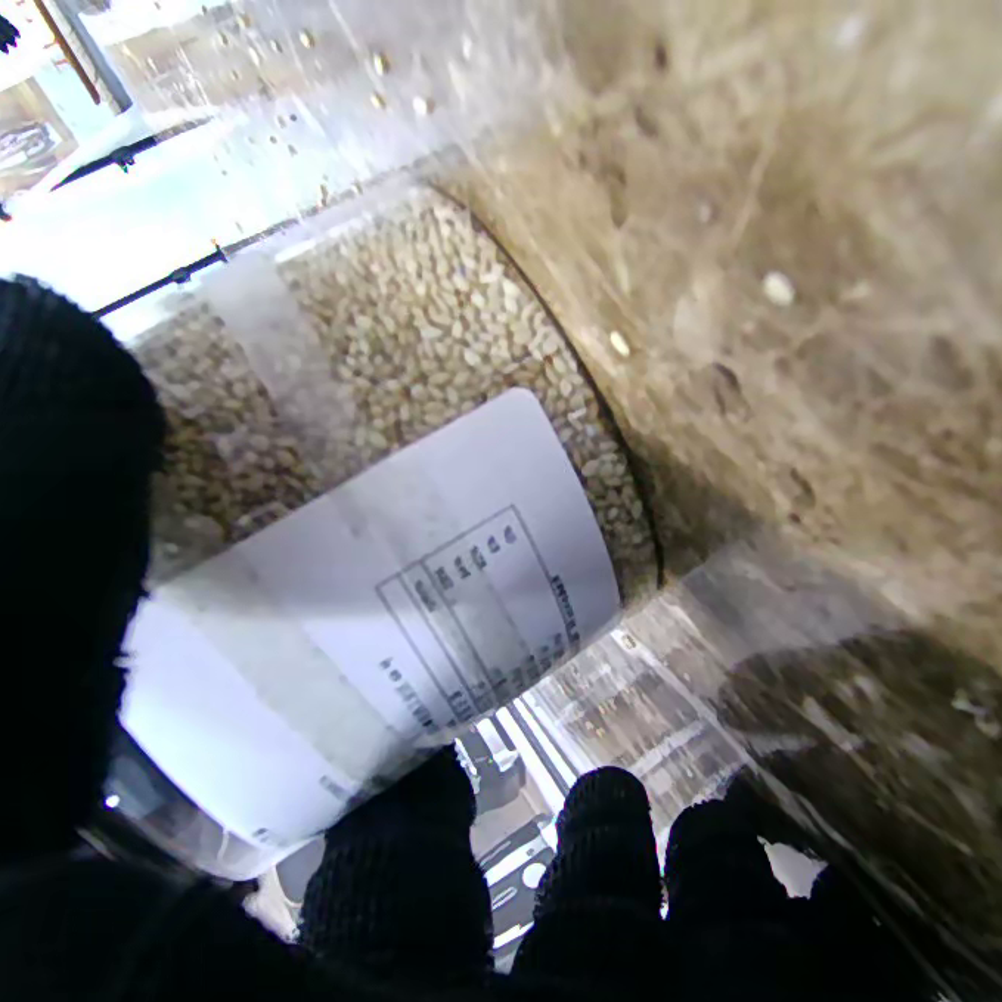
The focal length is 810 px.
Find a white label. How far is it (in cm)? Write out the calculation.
Position in the image: (399, 607)
Edges: (154, 758), (591, 508)
Size in the image = √((591 - 154)² + (758 - 508)²) = 503 px
Physical size ≈ 6.1 cm
Depth = focal length × physical size / size in the image = 810 × 6.1 / 503 = 9.8 cm
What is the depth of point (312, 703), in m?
0.097
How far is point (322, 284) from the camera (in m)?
0.101
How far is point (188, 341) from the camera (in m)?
0.093
